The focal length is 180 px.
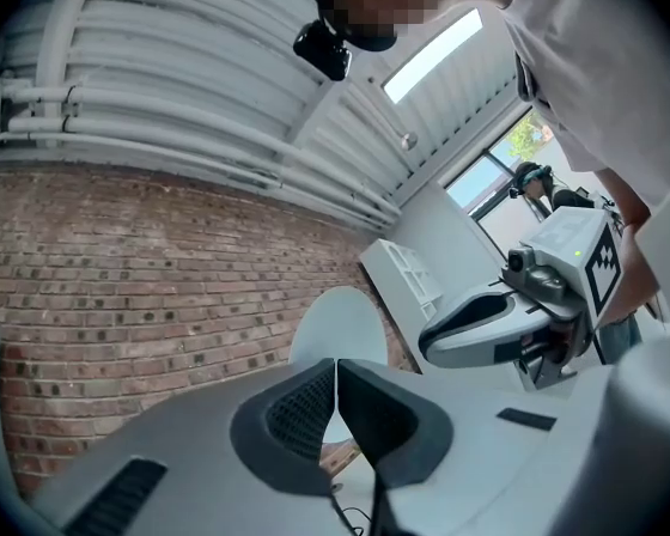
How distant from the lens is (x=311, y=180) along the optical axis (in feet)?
4.901

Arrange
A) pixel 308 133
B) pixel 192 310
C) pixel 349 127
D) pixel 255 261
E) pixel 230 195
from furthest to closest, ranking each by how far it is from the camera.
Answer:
pixel 349 127
pixel 308 133
pixel 230 195
pixel 255 261
pixel 192 310

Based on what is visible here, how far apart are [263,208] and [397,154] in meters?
1.902

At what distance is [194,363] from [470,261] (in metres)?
2.748

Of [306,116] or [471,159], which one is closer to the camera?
[306,116]

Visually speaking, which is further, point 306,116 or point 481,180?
point 481,180

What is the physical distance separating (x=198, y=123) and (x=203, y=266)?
1.002 metres

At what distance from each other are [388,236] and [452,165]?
1446mm

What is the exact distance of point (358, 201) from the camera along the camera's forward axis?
198.6 centimetres

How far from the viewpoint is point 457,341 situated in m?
0.118

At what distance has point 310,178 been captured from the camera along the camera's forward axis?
1.480 meters

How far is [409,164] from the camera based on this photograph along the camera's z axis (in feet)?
7.660

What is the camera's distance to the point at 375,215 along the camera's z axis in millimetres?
2364

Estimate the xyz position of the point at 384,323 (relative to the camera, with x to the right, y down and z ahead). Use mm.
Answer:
(400, 448, 1395)

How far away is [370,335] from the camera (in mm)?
185

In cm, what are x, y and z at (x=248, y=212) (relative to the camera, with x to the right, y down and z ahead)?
(-59.7, -38.6, 115.4)

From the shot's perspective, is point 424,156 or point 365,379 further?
point 424,156

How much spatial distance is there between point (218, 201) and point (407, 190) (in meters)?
2.563

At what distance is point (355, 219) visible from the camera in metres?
2.303

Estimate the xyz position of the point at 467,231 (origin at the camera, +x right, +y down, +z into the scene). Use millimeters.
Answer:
(1751, -489, 2079)

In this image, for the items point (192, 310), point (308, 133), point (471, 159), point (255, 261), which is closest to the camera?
point (192, 310)

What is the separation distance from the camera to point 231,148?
3.155 feet

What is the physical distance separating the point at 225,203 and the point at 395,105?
6.215 feet
